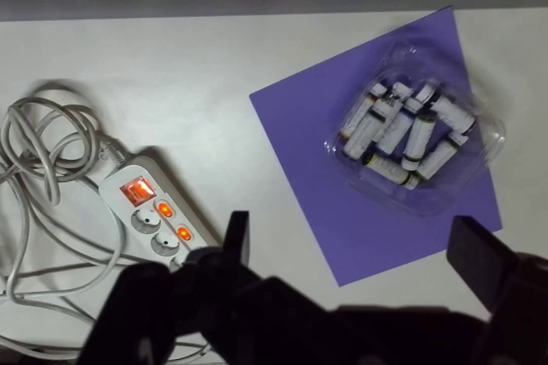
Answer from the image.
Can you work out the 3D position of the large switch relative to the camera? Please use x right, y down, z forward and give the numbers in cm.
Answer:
(-18.3, 0.9, 47.4)
